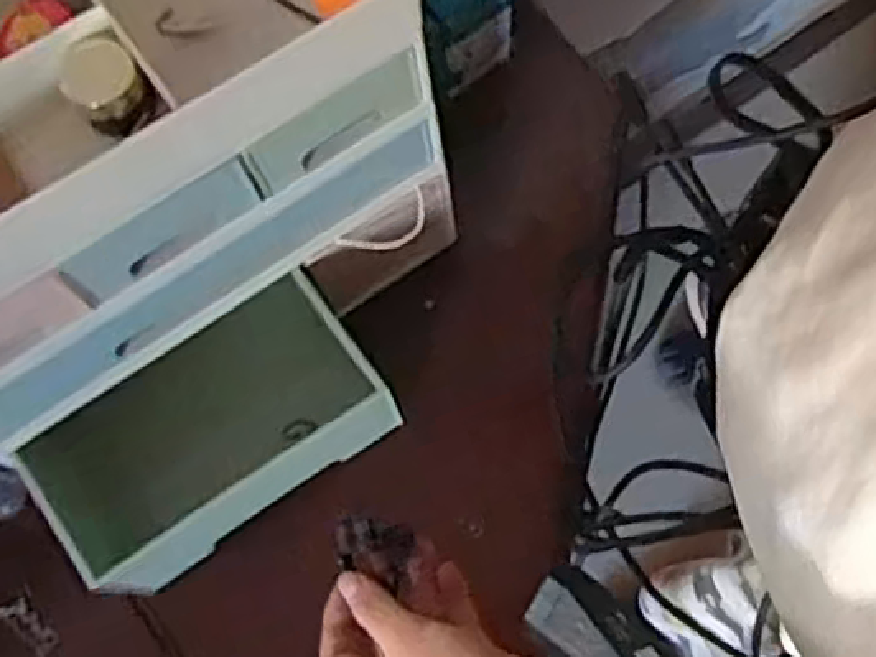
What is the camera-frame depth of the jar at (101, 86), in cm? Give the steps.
Opposite edges: (70, 45), (143, 125)
Real size across the view ≈ 4.9 cm
Size in pixels = sqrt((143 - 70)^2 + (125 - 45)^2) = 108 px
Focal length ≈ 1020 px
Distance = focal length * real size / size in pixels = 1020 * 4.9 / 108 = 46.3 cm
